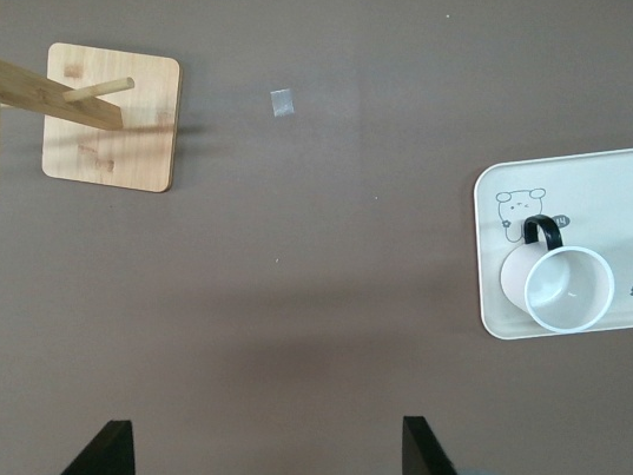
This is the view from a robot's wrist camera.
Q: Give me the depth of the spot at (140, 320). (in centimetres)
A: Its depth is about 58 centimetres.
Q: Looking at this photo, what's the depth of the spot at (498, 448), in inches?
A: I'd say 23 inches.
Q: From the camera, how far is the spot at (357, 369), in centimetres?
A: It's roughly 59 centimetres from the lens.
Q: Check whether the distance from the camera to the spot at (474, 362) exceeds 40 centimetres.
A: Yes
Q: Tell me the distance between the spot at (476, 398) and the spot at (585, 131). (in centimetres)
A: Roughly 35 centimetres.
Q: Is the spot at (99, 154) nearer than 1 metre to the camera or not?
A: Yes
